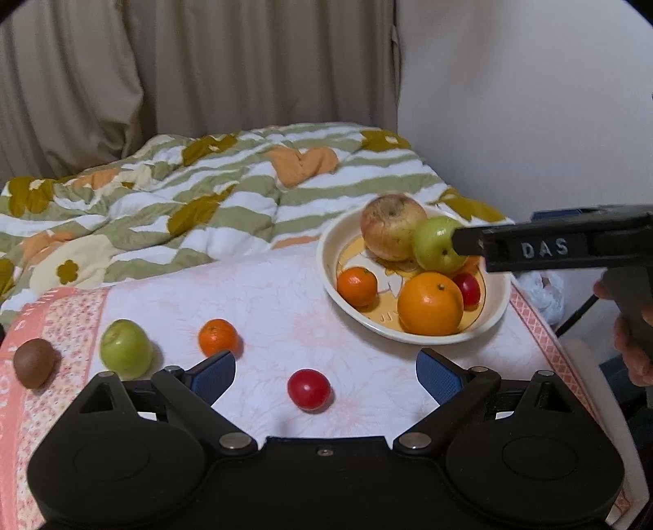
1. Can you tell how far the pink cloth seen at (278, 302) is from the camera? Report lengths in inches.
11.6 inches
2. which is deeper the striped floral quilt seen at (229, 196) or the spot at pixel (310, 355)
the striped floral quilt seen at (229, 196)
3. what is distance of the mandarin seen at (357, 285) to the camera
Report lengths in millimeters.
261 millimeters
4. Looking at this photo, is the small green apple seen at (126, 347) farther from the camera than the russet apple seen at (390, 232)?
no
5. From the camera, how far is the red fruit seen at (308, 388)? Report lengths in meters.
0.211 meters
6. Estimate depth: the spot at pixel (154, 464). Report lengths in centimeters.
4.7 centimeters
